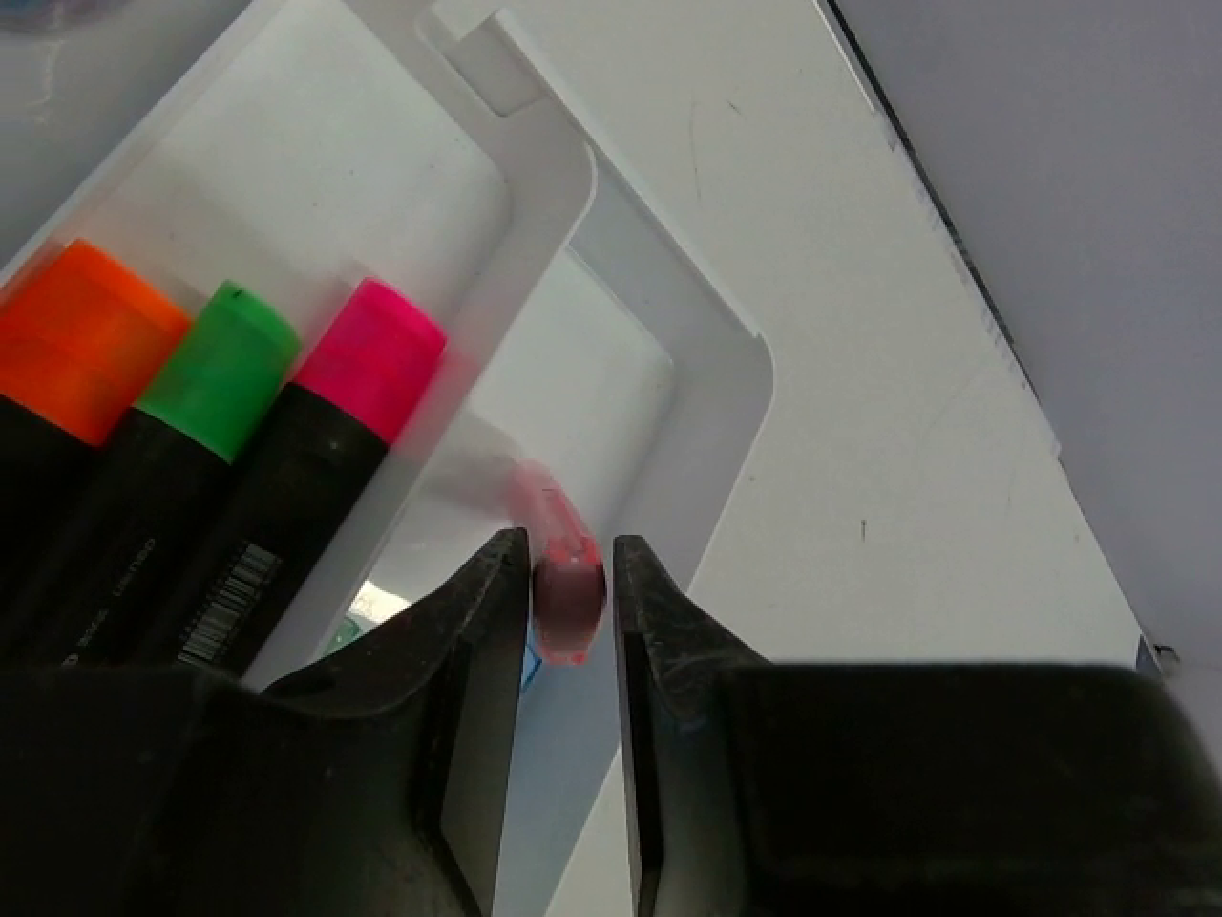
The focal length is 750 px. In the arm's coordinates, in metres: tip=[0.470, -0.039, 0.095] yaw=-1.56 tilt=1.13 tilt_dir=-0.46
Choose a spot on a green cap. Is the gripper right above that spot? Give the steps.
Green cap: at (214, 390)
Going straight down, the gripper lands at: (396, 538)
Offset right in the picture ≈ -0.053 m
Offset up in the picture ≈ 0.033 m
Picture right, in the arm's axes = (cos(yaw), sin(yaw)) = (cos(-1.56), sin(-1.56)) = (0.011, -1.000)
Picture up, in the arm's axes = (-sin(yaw), cos(yaw)) = (1.000, 0.011)
Move = offset right × picture right + offset up × picture up = -0.053 × (0.011, -1.000) + 0.033 × (1.000, 0.011) = (0.032, 0.053) m
Target = tip + move = (0.470, -0.039) + (0.032, 0.053) = (0.502, 0.014) m
Distance to move = √(0.032² + 0.053²) = 0.062 m
Lined up (within 0.02 m)? 0.062 ≥ 0.02, so no
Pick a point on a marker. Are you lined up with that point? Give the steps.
Marker: at (333, 425)
Going straight down, the gripper lands at: (396, 538)
Offset right in the picture ≈ -0.027 m
Offset up in the picture ≈ 0.027 m
Picture right, in the arm's axes = (cos(yaw), sin(yaw)) = (cos(-1.56), sin(-1.56)) = (0.011, -1.000)
Picture up, in the arm's axes = (-sin(yaw), cos(yaw)) = (1.000, 0.011)
Move = offset right × picture right + offset up × picture up = -0.027 × (0.011, -1.000) + 0.027 × (1.000, 0.011) = (0.027, 0.027) m
Target = tip + move = (0.470, -0.039) + (0.027, 0.027) = (0.497, -0.012) m
Distance to move = √(0.027² + 0.027²) = 0.038 m
Lined up (within 0.02 m)? 0.038 ≥ 0.02, so no
